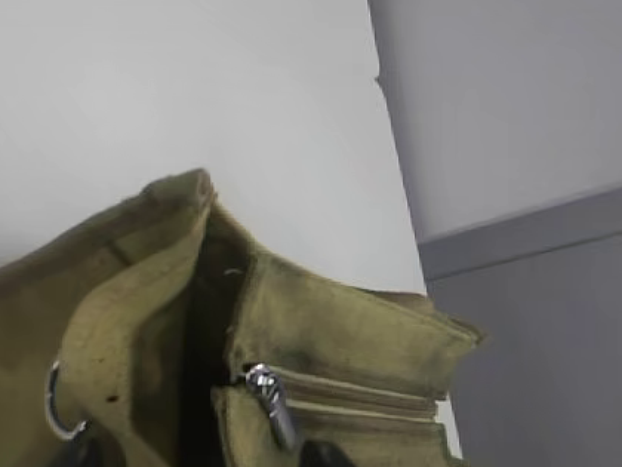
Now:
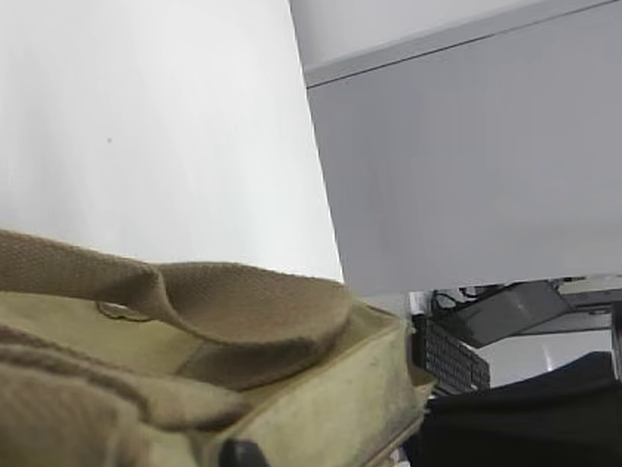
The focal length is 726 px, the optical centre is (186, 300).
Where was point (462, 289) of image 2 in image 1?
out of view
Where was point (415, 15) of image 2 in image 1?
[512, 193]
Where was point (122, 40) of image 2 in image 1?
[272, 181]
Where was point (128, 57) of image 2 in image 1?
[276, 193]
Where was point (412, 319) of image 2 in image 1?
out of view
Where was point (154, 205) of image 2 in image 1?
hidden
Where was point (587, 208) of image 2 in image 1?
out of view
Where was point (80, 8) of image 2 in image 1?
[246, 155]
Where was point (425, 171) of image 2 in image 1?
[538, 356]
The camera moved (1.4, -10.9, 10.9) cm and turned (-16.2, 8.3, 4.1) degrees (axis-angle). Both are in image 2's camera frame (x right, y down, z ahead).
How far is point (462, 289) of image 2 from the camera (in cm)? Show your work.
Same point in image 1: out of view, so can't triangulate
Depth by eye ≈ 165.9 cm
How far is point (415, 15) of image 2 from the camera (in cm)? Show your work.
Same point in image 1: (512, 193)
Lens distortion: small
With the camera's turn undone = (512, 193) rotated by (16.2, -8.3, -4.1) degrees = (399, -41)
Shift in y = -41 − 15 = -56 px
Pixels from centre = -41 − 300 = -341 px
Depth = (focal length × move down − pixels from centre × move ahead) ÷ shift = (726 × (-10.9) − (-341) × 10.9) ÷ (-56) = (-7913.4 − (-3716.9)) ÷ (-56) = -4196.5 ÷ (-56) = 74.9 cm
